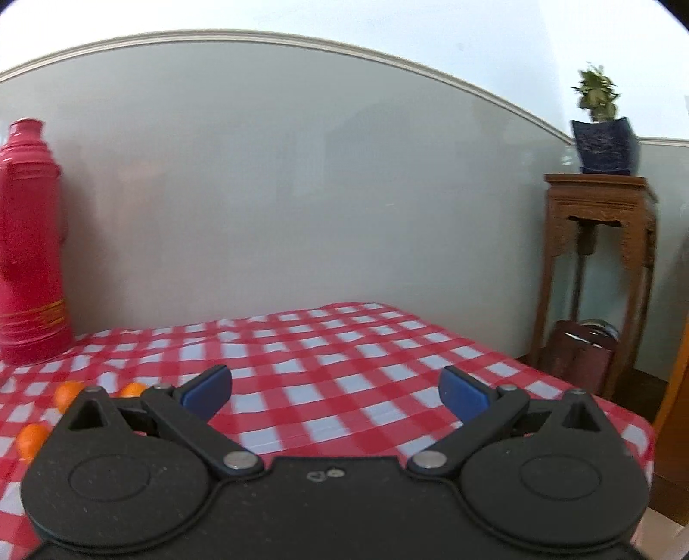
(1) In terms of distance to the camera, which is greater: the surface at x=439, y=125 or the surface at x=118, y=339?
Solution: The surface at x=439, y=125.
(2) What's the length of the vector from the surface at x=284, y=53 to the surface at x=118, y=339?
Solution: 23.3 in.
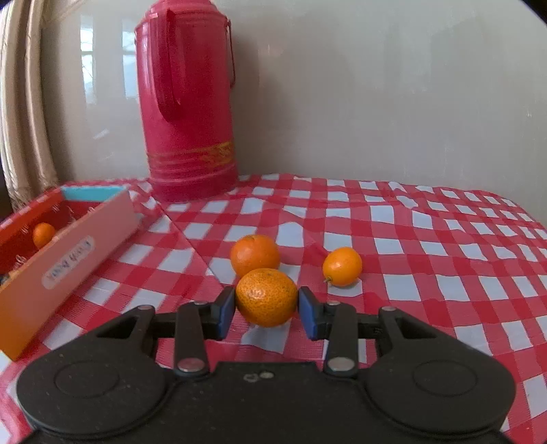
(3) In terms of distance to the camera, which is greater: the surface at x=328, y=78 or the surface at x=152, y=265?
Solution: The surface at x=328, y=78.
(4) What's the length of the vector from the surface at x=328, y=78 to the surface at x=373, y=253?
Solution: 12.1 in.
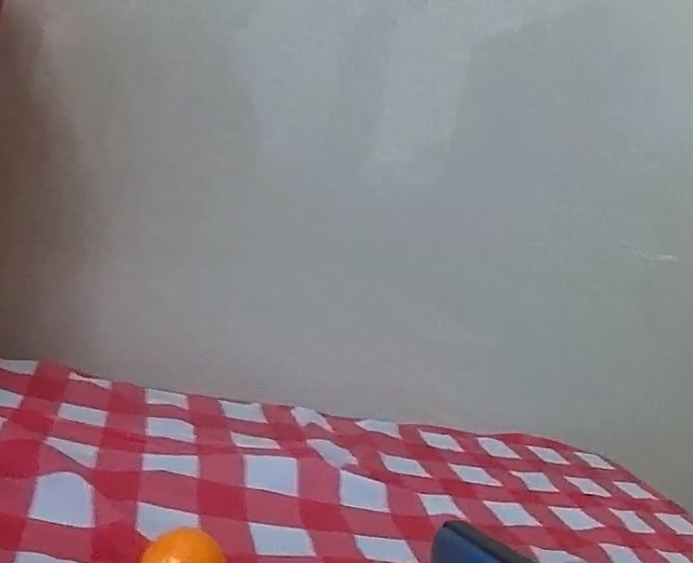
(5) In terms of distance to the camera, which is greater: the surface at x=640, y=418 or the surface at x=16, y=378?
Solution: The surface at x=640, y=418.
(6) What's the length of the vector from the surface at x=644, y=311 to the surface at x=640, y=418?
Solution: 4.3 in.
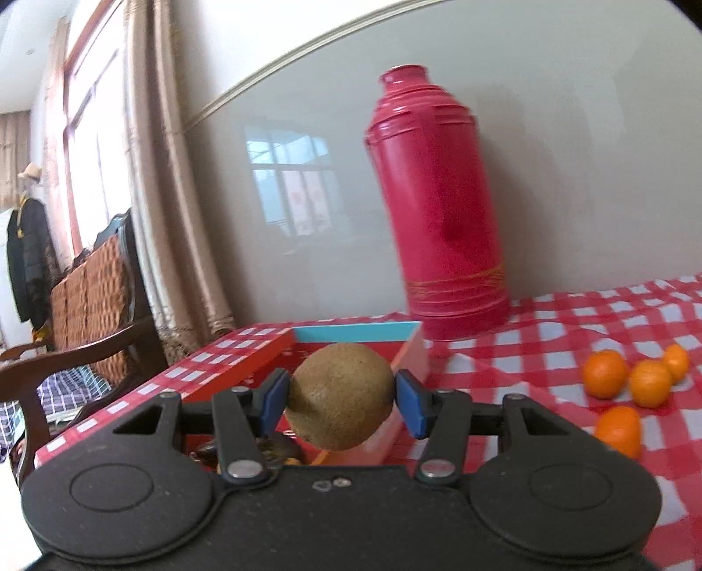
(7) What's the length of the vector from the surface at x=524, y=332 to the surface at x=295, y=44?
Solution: 26.4 in.
